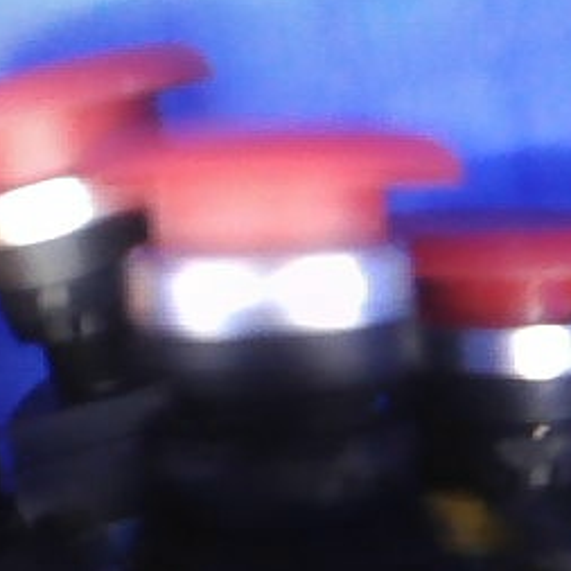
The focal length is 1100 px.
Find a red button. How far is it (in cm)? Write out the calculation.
Position in the image: (30, 125)
Edge pixels: (43, 68), (70, 173)
Span in pixels = √((70 - 43)² + (173 - 68)²) = 108 px
Actual span ≈ 1.2 cm
Distance from the camera = focal length · actual span / span in pixels = 1100 · 1.2 / 108 = 12.2 cm
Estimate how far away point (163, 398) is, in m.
0.114
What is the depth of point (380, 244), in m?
0.108
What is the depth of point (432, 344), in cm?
13.3
